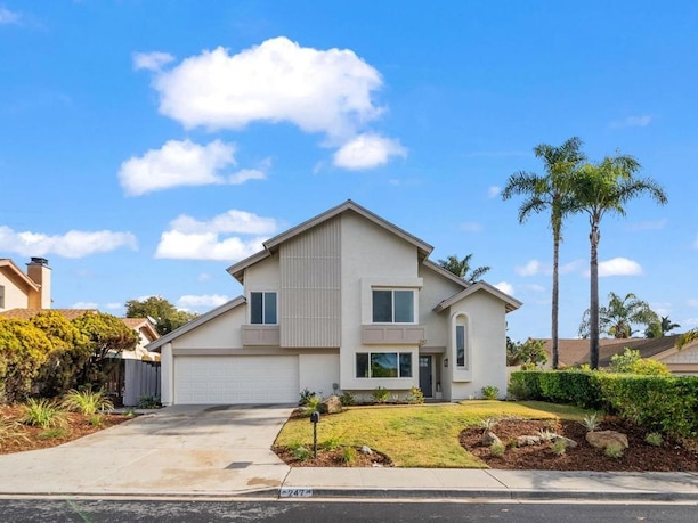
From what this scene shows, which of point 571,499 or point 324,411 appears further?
point 324,411

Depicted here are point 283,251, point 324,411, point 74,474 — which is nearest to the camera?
point 74,474

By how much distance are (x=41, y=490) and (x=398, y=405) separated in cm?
1470

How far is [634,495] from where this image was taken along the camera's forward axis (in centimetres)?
1079

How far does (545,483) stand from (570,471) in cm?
147

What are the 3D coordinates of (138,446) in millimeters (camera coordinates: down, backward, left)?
(4506, -15448, 5129)

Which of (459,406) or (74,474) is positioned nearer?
(74,474)

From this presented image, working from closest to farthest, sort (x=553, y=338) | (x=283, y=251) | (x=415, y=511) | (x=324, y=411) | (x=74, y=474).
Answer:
(x=415, y=511), (x=74, y=474), (x=324, y=411), (x=283, y=251), (x=553, y=338)

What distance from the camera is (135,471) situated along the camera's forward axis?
12.4 metres

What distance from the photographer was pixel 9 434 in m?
15.0

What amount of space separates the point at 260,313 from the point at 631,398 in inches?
562

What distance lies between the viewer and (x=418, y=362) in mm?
25380

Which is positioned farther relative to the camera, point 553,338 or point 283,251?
point 553,338

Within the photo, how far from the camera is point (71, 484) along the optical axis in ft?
36.7

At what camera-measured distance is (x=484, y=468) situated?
1276 centimetres

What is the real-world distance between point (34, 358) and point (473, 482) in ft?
46.9

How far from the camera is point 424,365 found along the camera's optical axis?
27.8 meters

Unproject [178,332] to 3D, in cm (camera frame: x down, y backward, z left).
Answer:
(278, -2488, 670)

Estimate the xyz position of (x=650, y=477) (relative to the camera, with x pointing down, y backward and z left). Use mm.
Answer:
(4153, -12104, -5779)

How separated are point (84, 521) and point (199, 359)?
53.9 ft

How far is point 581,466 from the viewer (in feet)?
42.5

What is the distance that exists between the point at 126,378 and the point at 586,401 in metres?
17.3

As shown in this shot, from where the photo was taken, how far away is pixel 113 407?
23688 mm
